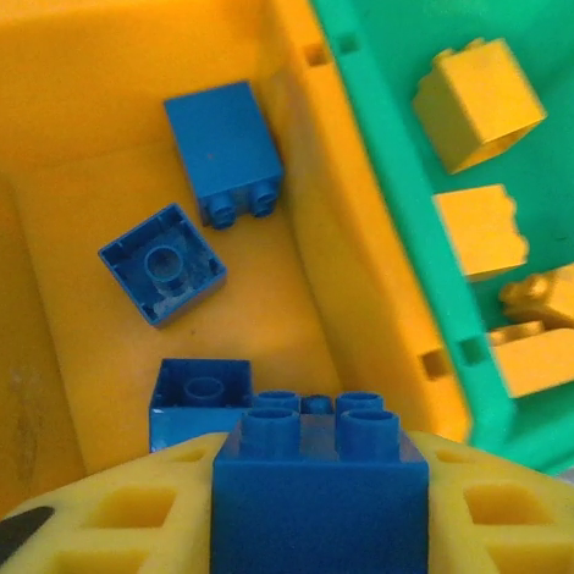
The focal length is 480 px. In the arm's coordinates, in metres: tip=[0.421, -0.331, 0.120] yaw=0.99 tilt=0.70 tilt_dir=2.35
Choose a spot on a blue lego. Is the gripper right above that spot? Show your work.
Blue lego: at (320, 501)
Going straight down, the gripper lands at: (317, 461)
Offset right in the image ~ -0.005 m
Offset up in the image ~ -0.002 m
Image right, in the arm's axes = (cos(yaw), sin(yaw)) = (cos(0.99), sin(0.99)) = (0.549, 0.836)
Image up, in the arm's axes = (-sin(yaw), cos(yaw)) = (-0.836, 0.549)
Move = offset right * image right + offset up * image up = -0.005 * (0.549, 0.836) + (-0.002) * (-0.836, 0.549) = (-0.001, -0.005) m
New position = tip + move = (0.421, -0.331) + (-0.001, -0.005) = (0.420, -0.336) m
Length of the move = sqrt((-0.001)**2 + (-0.005)**2) = 0.005 m
Lined up (within 0.02 m)? 0.005 < 0.02, so yes
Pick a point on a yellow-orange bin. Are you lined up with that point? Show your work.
Yellow-orange bin: at (62, 62)
Going straight down, the gripper lands at: (317, 461)
Offset right in the image ~ -0.068 m
Offset up in the image ~ 0.104 m
Image right, in the arm's axes = (cos(yaw), sin(yaw)) = (cos(0.99), sin(0.99)) = (0.549, 0.836)
Image up, in the arm's axes = (-sin(yaw), cos(yaw)) = (-0.836, 0.549)
Move = offset right * image right + offset up * image up = -0.068 * (0.549, 0.836) + 0.104 * (-0.836, 0.549) = (-0.124, 0.000) m
New position = tip + move = (0.421, -0.331) + (-0.124, 0.000) = (0.297, -0.331) m
Length of the move = sqrt((-0.124)**2 + 0.000**2) = 0.124 m
Lined up (within 0.02 m)? 0.124 >= 0.02, so no
